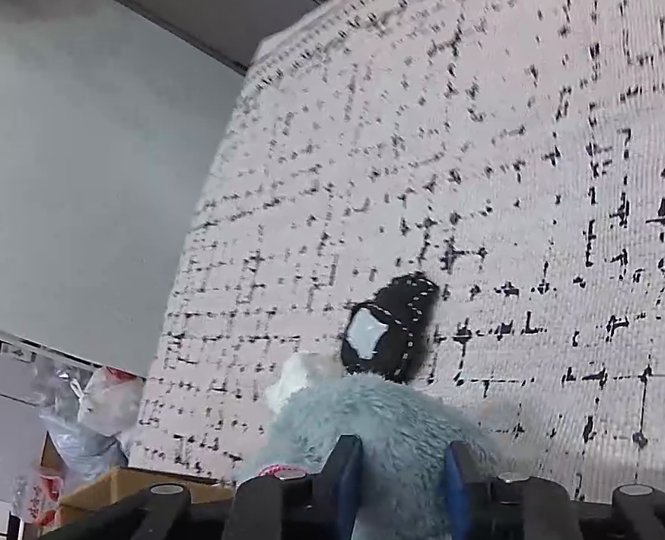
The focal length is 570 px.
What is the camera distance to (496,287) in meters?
0.249

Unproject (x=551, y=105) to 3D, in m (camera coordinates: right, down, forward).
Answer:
(0.105, -0.083, 0.258)

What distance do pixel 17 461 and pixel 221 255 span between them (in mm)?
2334

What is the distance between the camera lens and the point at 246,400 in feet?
1.267

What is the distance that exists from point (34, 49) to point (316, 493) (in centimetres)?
152.9

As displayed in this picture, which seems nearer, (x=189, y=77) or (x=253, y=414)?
(x=253, y=414)

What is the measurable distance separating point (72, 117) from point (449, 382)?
4.549 ft

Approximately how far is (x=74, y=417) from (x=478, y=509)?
162.5cm

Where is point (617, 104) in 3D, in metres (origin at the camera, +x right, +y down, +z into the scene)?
(0.124, -0.076, 0.223)

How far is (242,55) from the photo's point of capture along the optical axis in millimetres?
1528

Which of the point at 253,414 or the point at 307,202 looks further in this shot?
the point at 307,202

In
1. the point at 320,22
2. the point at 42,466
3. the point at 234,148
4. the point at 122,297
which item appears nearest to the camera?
the point at 320,22

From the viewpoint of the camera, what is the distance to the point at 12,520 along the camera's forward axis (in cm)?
252.0

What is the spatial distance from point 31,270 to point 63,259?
90 mm

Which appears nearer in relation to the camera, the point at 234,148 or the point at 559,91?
the point at 559,91

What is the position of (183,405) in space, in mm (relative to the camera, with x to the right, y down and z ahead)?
(-124, 109, 449)

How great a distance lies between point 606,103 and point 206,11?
137.1 centimetres

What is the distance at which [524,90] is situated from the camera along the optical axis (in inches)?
10.98

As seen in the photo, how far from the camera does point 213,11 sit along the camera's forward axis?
1.367 m

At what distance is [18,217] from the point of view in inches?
49.91

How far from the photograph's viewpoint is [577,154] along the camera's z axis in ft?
0.769

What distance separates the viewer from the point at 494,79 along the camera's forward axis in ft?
0.978

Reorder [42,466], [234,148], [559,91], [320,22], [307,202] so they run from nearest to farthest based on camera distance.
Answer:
[559,91] < [307,202] < [320,22] < [234,148] < [42,466]
